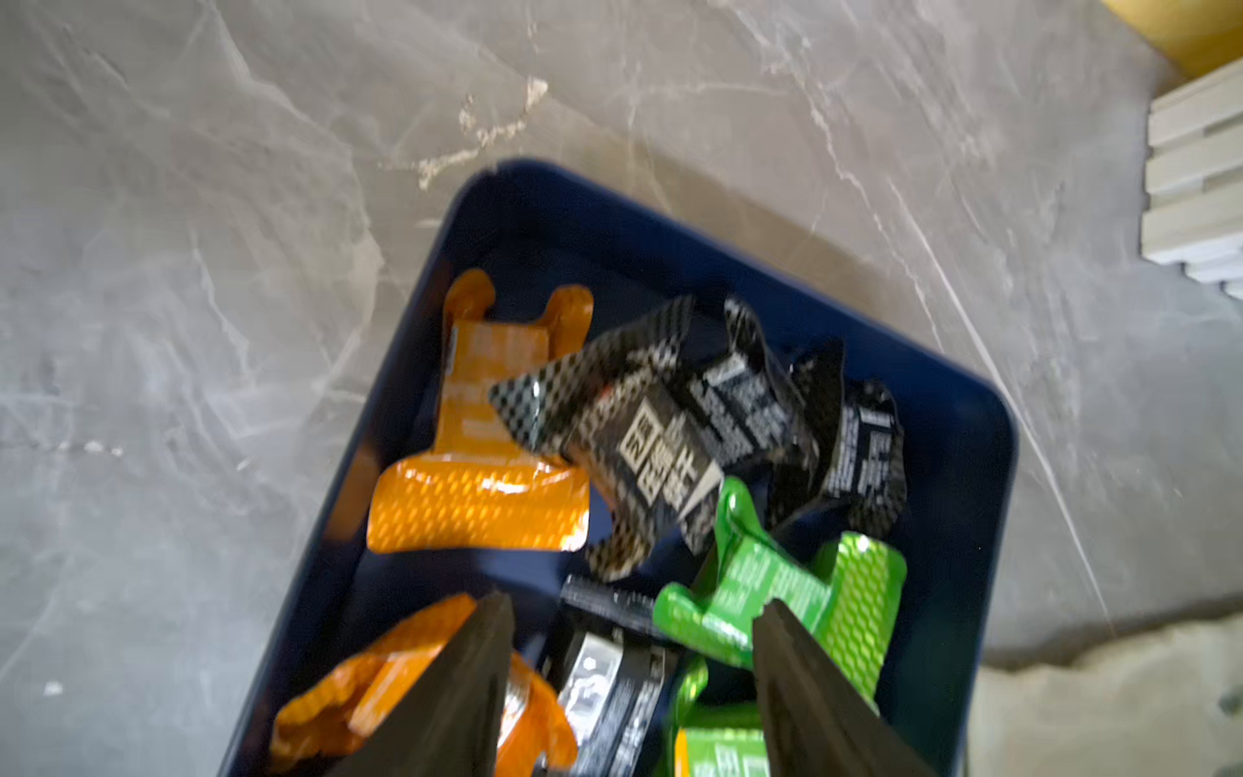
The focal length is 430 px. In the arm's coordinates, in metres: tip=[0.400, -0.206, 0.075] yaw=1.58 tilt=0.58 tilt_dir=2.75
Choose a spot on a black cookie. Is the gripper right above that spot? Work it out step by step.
Black cookie: at (605, 680)
Going straight down, the gripper lands at: (592, 558)
Offset right in the picture ≈ 0.006 m
Offset up in the picture ≈ -0.041 m
Picture right, in the arm's axes = (cos(yaw), sin(yaw)) = (cos(1.58), sin(1.58)) = (-0.009, 1.000)
Picture up, in the arm's axes = (-sin(yaw), cos(yaw)) = (-1.000, -0.009)
Move = offset right · picture right + offset up · picture up = 0.006 · (-0.009, 1.000) + (-0.041) · (-1.000, -0.009) = (0.041, 0.006) m
New position = tip + move = (0.400, -0.206) + (0.041, 0.006) = (0.441, -0.200) m
Distance to move = √(0.041² + 0.006²) = 0.041 m
Lined up (within 0.02 m)? 0.041 ≥ 0.02, so no
